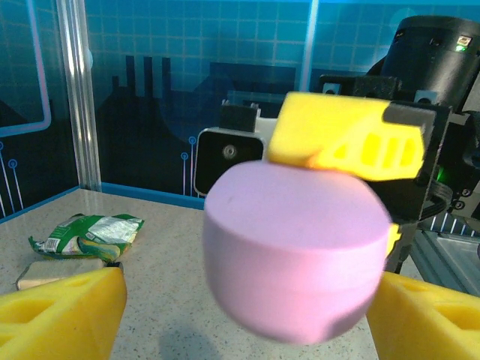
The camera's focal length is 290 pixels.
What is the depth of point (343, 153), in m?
0.09
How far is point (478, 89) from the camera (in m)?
0.20
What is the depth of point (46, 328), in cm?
6.1
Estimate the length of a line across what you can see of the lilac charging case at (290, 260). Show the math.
Real size ≈ 4.4 cm
Edges: (279, 340), (304, 168)
Size in the image = √((304 − 279)² + (340 − 168)²) = 174 px
